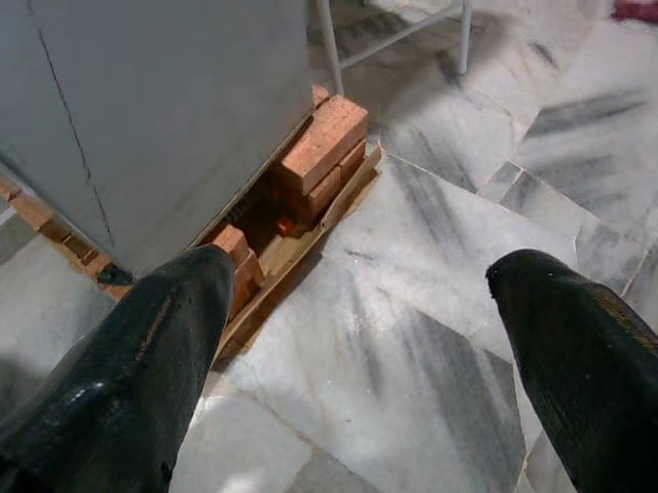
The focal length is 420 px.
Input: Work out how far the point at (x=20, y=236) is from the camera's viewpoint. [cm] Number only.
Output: 91.7
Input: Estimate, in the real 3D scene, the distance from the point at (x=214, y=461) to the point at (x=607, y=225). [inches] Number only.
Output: 36.6
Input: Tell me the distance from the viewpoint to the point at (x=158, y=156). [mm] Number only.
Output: 519
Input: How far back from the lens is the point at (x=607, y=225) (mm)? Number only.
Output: 912
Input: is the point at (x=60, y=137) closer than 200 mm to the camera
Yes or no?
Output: no
